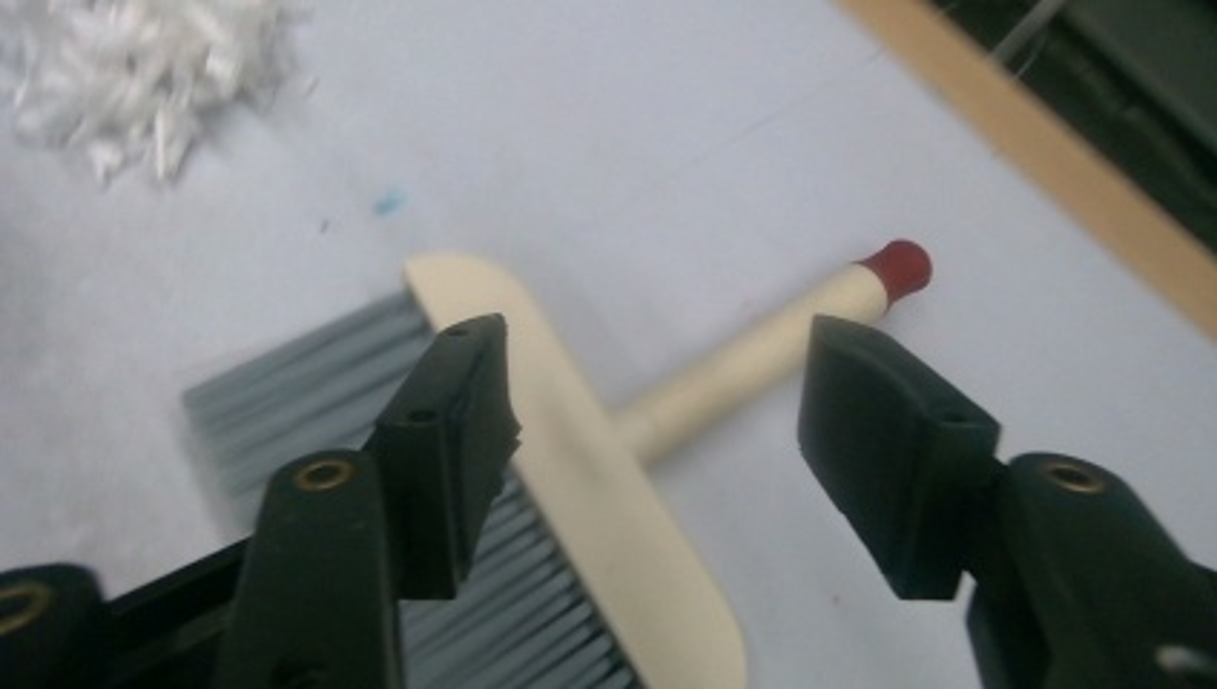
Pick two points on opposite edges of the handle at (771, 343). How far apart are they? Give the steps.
Physical size ≈ 2.1 cm
Endpoints: (758, 322), (789, 370)
Size in pixels = sqrt((789 - 758)^2 + (370 - 322)^2) = 57 px
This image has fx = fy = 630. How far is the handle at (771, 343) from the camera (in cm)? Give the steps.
Distance = focal length * physical size / size in pixels = 630 * 2.1 / 57 = 23.2 cm
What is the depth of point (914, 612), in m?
0.206
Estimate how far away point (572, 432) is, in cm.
18.1
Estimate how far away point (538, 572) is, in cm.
16.9
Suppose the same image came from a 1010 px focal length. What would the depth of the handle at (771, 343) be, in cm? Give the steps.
Distance = focal length * physical size / size in pixels = 1010 * 2.1 / 57 = 37.2 cm
